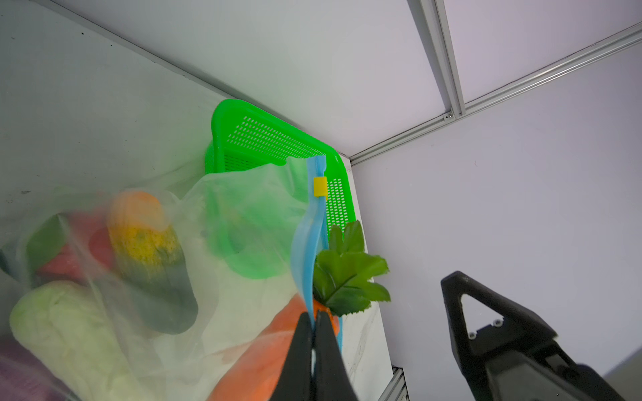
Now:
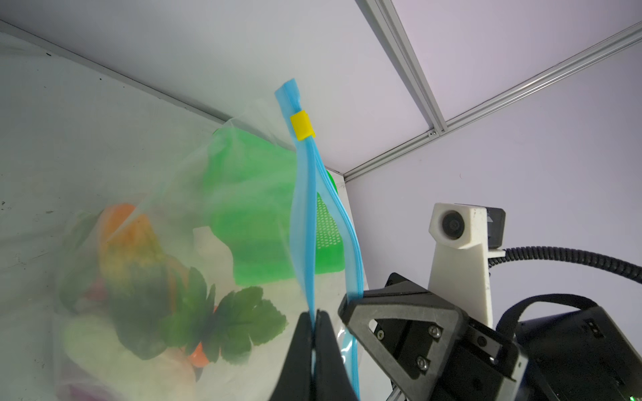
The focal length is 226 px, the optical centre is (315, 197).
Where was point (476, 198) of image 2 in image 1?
[491, 187]
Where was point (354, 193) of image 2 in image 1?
[361, 179]
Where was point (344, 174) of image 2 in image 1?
[351, 157]
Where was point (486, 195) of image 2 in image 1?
[501, 185]
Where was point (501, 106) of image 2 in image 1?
[526, 89]
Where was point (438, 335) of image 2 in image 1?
moved
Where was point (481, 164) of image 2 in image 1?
[499, 151]
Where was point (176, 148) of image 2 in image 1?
[175, 121]
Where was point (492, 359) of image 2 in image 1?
moved
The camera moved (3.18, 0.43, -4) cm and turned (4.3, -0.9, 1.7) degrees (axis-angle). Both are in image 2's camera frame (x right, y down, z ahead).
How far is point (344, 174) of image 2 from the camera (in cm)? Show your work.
Same point in image 1: (351, 157)
Lens distortion: small
Without the rotation = (351, 157) rotated by (-4.3, 0.9, -1.7) degrees = (353, 173)
Disparity in x = 353 - 344 = 9 px, too small to triangulate
Depth by eye ~ 98.7 cm
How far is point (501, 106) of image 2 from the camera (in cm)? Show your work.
Same point in image 1: (526, 89)
Lens distortion: small, but non-square pixels can throw off triangulation
Depth by eye ~ 68.6 cm
